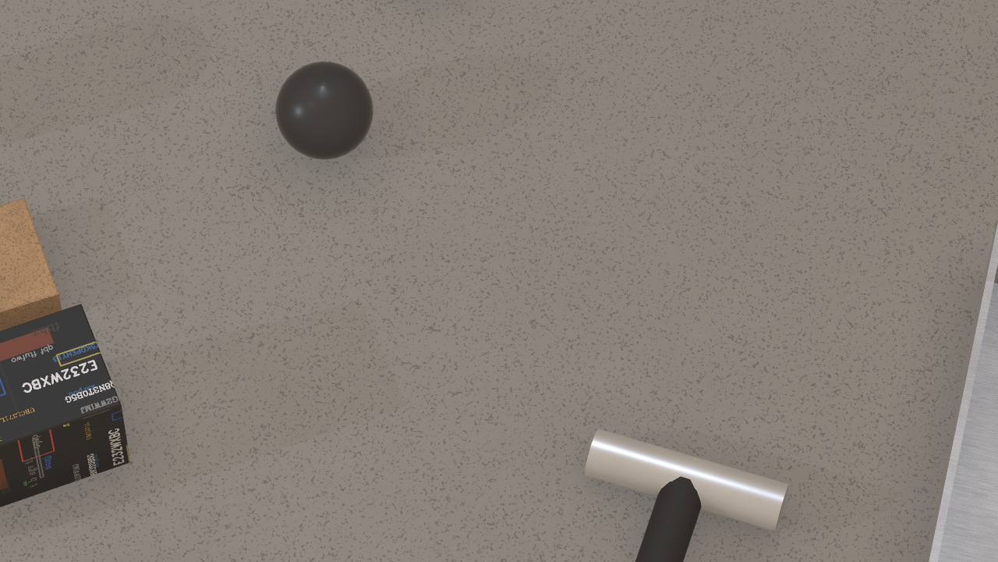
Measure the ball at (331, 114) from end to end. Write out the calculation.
Actual size ~ 5.6 cm
Edges: (280, 88), (367, 132)
Size in the image = sqrt((367 - 280)**2 + (132 - 88)**2) = 97 px
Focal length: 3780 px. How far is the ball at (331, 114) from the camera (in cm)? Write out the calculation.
Distance from the camera = focal length * actual size / size in the image = 3780 * 5.6 / 97 = 218.2 cm
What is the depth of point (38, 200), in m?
2.189
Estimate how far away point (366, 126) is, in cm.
217.8
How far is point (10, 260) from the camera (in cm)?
214.4
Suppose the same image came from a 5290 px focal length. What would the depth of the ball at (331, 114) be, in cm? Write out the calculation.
Distance from the camera = focal length * actual size / size in the image = 5290 * 5.6 / 97 = 305.4 cm
